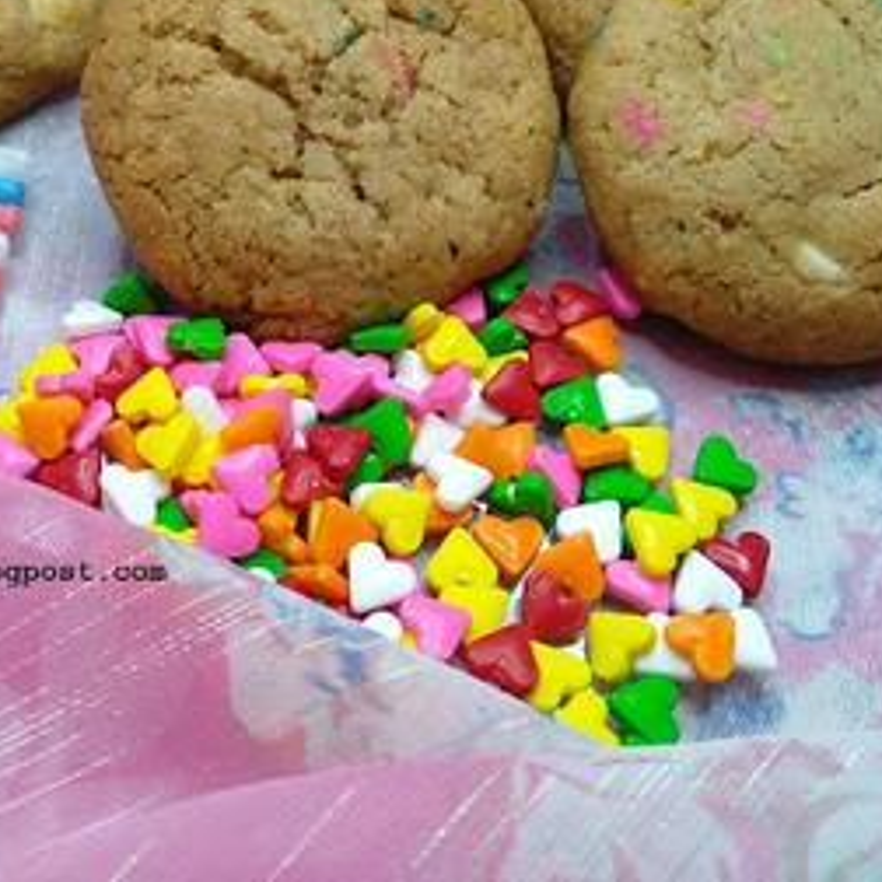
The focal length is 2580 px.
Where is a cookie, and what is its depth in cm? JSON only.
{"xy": [316, 113], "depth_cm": 35.7}
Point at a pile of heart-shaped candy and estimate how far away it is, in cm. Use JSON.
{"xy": [414, 484], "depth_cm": 34.8}
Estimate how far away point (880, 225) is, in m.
0.35
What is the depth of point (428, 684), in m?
0.30
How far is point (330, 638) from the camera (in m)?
0.31
